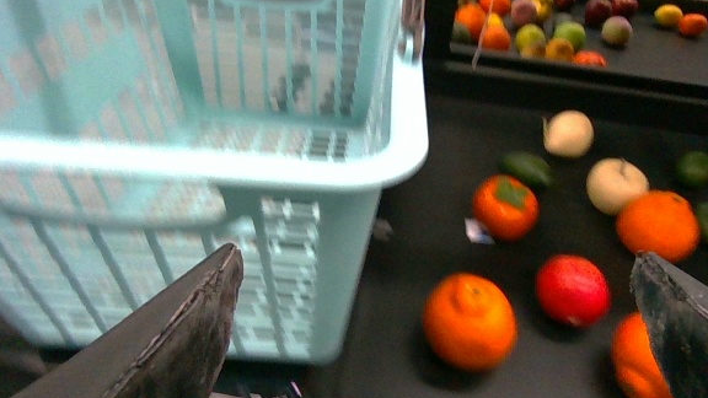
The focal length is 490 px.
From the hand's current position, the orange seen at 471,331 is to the right.
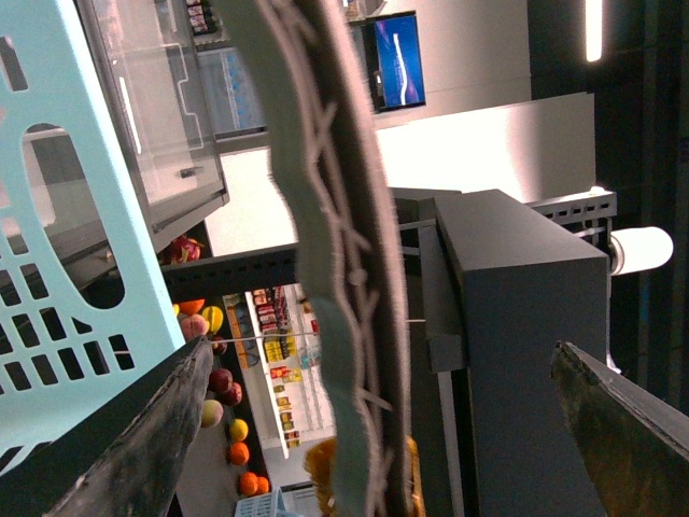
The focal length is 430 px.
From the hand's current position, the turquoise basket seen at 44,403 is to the left.
